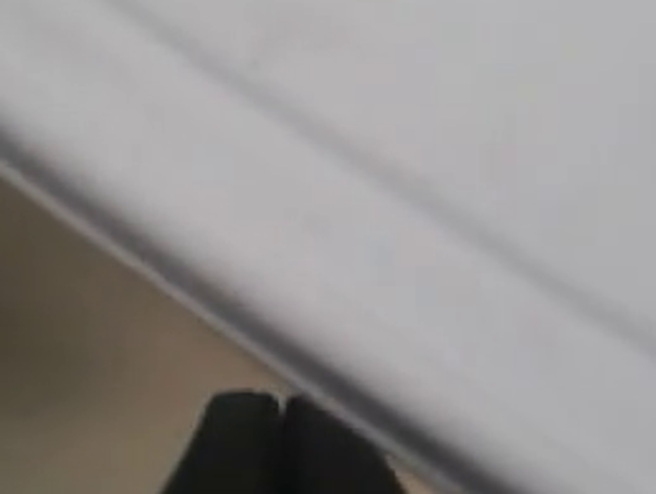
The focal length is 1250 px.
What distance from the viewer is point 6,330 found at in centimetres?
16.0

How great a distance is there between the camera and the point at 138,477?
0.15 m

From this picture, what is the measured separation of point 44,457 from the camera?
15.6 cm

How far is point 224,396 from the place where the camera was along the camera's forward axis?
11.7 cm

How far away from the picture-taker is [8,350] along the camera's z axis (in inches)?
6.27

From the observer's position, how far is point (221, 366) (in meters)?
0.16
